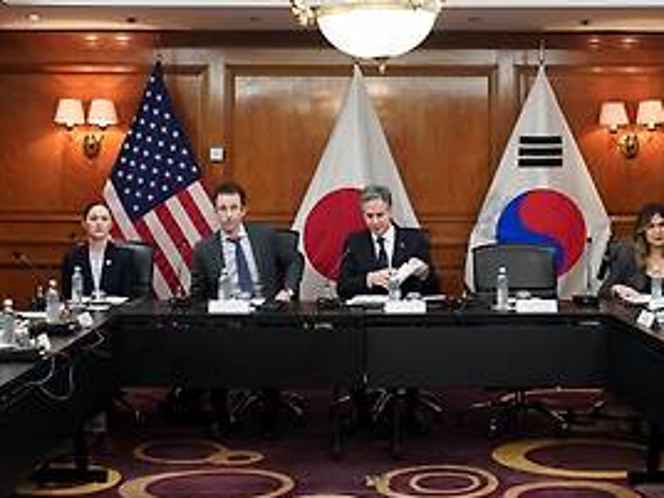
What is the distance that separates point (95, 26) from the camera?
28.4ft

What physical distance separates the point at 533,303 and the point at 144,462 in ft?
6.94

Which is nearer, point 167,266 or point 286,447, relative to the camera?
point 286,447

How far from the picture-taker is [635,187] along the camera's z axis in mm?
8933

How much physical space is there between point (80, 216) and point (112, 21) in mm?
1483

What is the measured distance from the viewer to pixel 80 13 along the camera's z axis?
26.6ft

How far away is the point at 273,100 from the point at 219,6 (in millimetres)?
1347

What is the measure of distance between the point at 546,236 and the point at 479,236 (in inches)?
18.6

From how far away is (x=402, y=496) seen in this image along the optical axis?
518 cm

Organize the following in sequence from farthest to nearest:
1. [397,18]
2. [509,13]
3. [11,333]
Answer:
[509,13] > [397,18] > [11,333]

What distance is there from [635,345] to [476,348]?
81 cm

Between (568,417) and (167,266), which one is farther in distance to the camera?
(167,266)

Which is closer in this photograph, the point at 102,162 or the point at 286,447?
the point at 286,447

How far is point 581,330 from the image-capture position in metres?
5.95

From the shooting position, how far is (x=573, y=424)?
669 cm

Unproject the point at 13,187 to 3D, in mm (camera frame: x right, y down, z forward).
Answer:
(-2314, -445, 9050)

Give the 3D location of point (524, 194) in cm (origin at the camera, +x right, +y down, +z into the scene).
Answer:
(136, -38, 868)

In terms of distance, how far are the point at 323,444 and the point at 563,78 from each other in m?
3.93

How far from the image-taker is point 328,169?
8.71 meters

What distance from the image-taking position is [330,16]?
19.9 ft

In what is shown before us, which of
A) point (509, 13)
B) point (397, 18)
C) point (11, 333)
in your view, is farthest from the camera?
point (509, 13)

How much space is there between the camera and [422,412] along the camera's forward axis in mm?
6941

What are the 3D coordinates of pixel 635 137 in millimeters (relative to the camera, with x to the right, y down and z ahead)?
(2207, -808, 8899)
